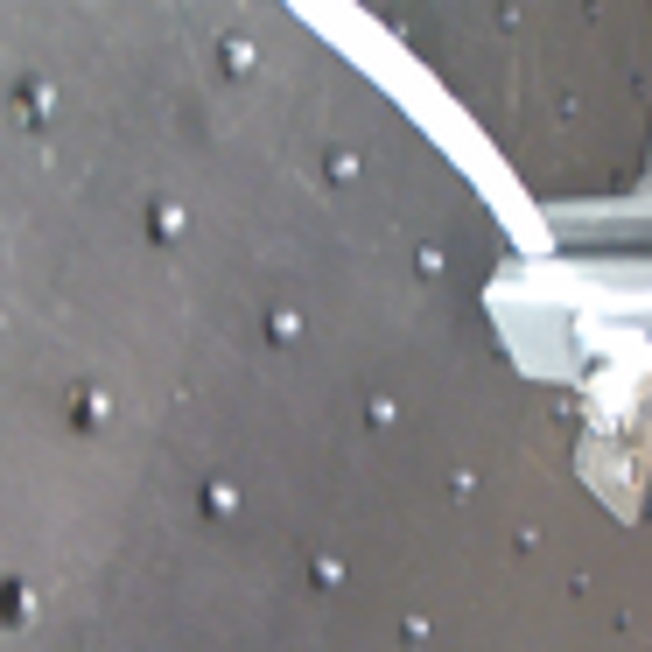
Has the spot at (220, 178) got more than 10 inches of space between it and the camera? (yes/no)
No
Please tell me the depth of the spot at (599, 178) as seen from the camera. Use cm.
About 18.1 centimeters from the camera.
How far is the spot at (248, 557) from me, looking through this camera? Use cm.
The camera is 12.6 centimeters from the spot at (248, 557).
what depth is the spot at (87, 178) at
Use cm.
10.9 centimeters, roughly.
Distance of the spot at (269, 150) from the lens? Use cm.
About 12.7 centimeters from the camera.
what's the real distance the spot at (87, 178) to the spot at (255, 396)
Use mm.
Best guess: 39 millimeters.
